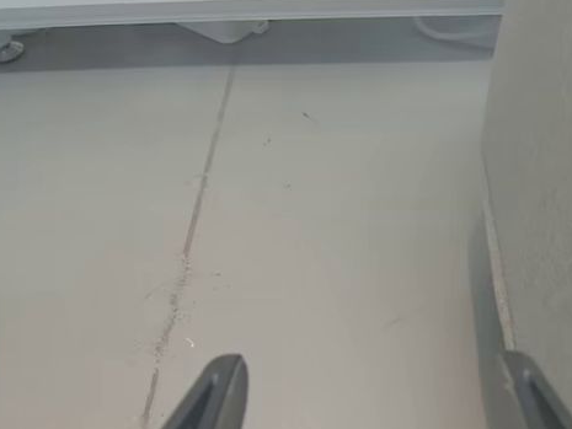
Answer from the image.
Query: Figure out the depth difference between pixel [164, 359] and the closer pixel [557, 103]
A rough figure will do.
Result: Approx. 230 millimetres
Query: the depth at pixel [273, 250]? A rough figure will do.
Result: Approx. 526 millimetres
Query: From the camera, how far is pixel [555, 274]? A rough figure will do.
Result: Approx. 214 millimetres
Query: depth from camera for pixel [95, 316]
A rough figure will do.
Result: Approx. 495 millimetres
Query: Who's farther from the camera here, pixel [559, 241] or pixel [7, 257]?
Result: Pixel [7, 257]
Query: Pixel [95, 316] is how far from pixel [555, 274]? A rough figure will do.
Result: Approx. 381 millimetres
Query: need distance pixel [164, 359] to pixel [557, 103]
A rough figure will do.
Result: Approx. 338 millimetres
